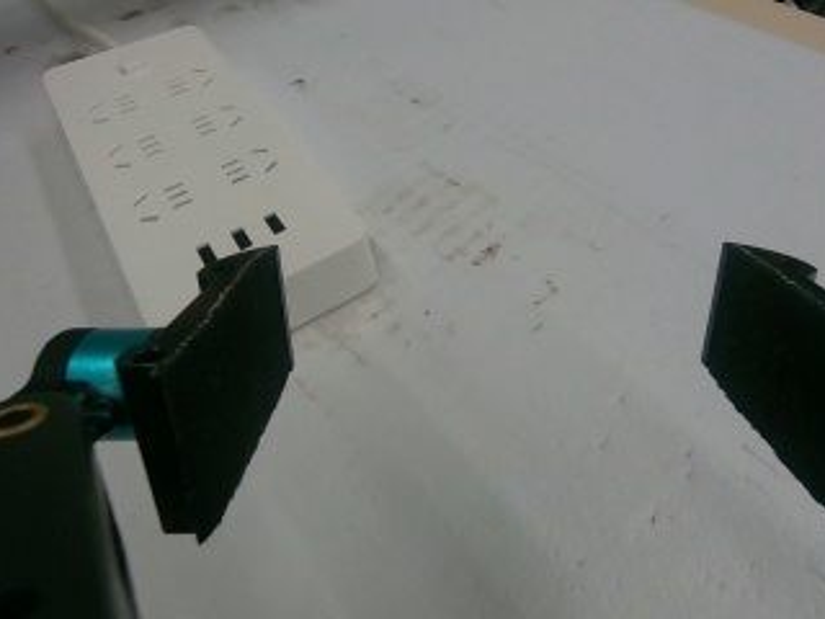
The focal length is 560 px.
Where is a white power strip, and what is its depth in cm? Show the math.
Pixel: (210, 186)
Opposite edges: (107, 226), (300, 145)
Apparent span = √((300 − 107)² + (226 − 145)²) = 209 px
True span ≈ 8.5 cm
Distance from the camera = focal length × true span ÷ apparent span = 560 × 8.5 ÷ 209 = 22.8 cm
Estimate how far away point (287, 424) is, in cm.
20.1
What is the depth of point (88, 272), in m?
0.249
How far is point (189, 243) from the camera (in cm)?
21.5
